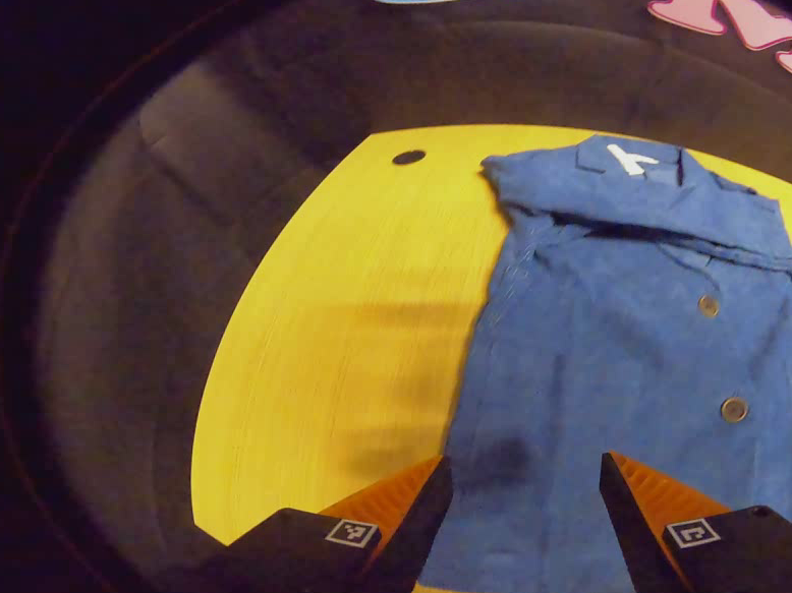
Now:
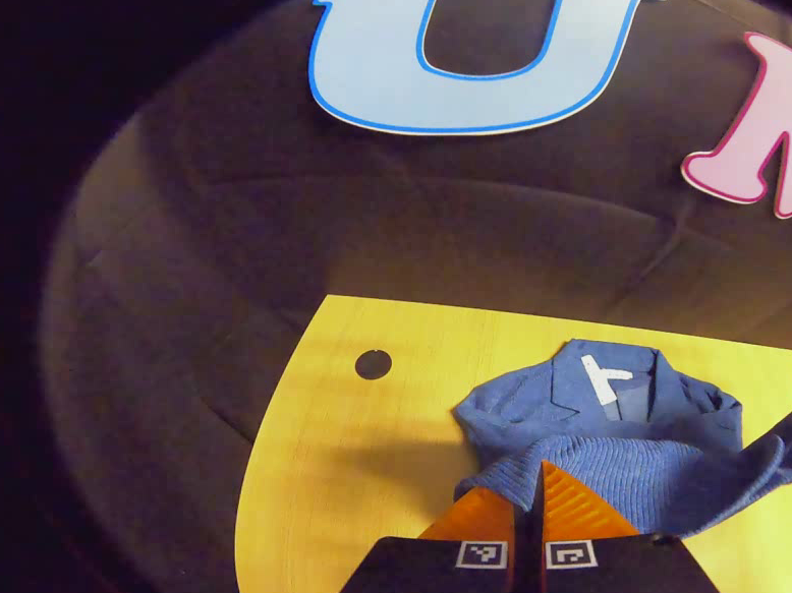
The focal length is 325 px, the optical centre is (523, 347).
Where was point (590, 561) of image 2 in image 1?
on the gripper
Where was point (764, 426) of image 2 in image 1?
out of view
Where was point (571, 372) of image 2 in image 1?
[597, 151]
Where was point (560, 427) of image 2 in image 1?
[588, 185]
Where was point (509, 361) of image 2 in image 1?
[535, 146]
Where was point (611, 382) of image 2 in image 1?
[638, 163]
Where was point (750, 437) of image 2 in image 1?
out of view
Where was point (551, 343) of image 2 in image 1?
[574, 139]
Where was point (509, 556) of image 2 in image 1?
on the gripper
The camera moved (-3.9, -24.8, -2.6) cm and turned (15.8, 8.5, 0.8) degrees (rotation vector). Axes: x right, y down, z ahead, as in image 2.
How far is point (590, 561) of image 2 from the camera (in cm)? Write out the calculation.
Match in image 1: it moves with the camera, so can't triangulate
Depth by eye: about 6.7 cm
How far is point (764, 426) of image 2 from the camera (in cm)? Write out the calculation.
Match in image 1: out of view, so can't triangulate
Depth by eye: about 50.0 cm
